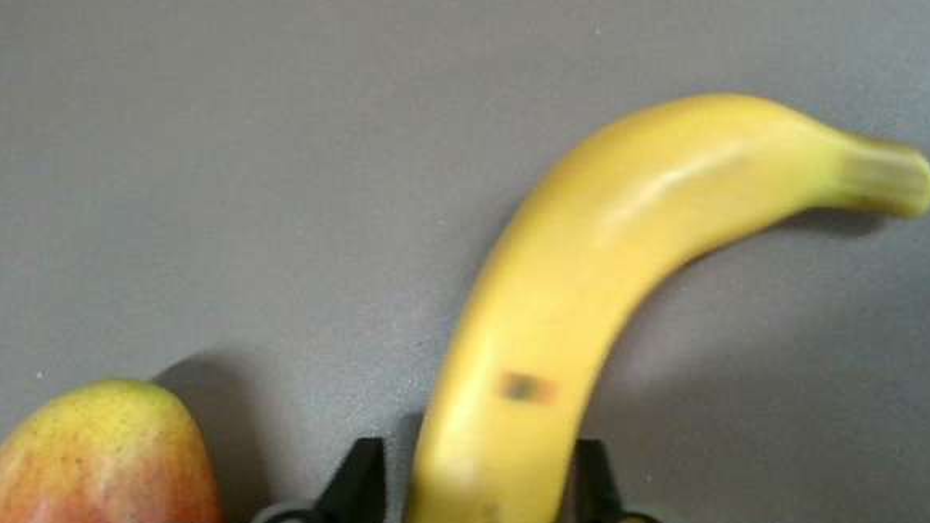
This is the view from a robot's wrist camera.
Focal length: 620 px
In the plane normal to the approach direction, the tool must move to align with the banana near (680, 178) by 47 millimeters right and 82 millimeters up.
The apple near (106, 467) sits 89 millimeters from the gripper's fingertips.
